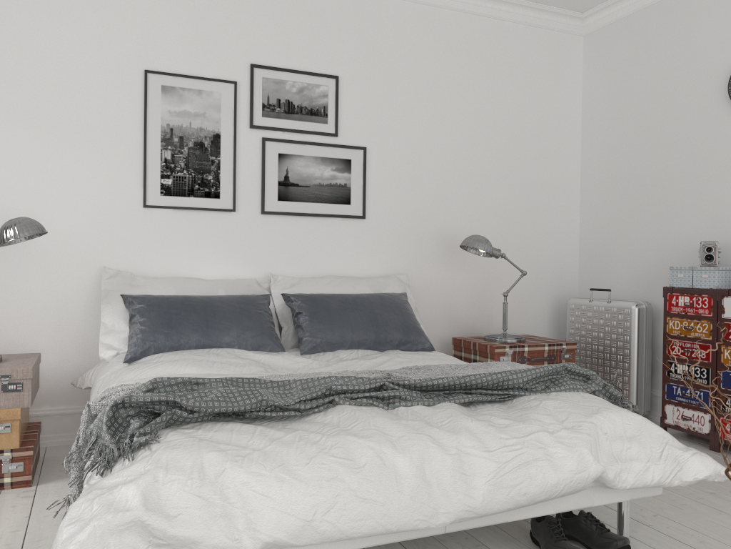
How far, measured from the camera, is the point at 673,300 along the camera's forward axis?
391 centimetres

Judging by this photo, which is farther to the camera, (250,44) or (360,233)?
(360,233)

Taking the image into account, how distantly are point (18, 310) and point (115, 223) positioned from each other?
2.31ft

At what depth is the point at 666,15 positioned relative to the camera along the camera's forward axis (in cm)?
432

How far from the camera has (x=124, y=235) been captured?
3.72 meters

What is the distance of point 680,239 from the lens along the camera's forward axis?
4198mm

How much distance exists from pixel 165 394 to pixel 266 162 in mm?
2285

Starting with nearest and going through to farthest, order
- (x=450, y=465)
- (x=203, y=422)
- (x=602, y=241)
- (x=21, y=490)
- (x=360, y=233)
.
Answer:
(x=450, y=465)
(x=203, y=422)
(x=21, y=490)
(x=360, y=233)
(x=602, y=241)

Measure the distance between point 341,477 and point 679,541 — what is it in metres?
1.50

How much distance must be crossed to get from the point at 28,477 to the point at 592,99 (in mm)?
4522

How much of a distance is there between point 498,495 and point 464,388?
600mm

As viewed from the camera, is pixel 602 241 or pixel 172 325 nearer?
pixel 172 325

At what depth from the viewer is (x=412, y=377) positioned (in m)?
2.63

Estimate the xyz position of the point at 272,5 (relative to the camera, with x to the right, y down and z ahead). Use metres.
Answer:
(-0.59, -1.72, 4.04)

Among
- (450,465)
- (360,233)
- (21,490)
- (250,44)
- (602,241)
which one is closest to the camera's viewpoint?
(450,465)

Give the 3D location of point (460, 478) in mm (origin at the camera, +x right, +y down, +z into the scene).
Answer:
(289, 619, 1921)

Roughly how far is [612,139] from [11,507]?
174 inches

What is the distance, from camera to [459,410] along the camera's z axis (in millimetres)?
2253

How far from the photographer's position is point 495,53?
4723 mm

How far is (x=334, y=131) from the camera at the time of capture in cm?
422

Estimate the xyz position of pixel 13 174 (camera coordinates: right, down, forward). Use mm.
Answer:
(-1938, -552, 3482)

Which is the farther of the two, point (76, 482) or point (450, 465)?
point (76, 482)

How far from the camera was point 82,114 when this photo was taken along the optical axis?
361 cm
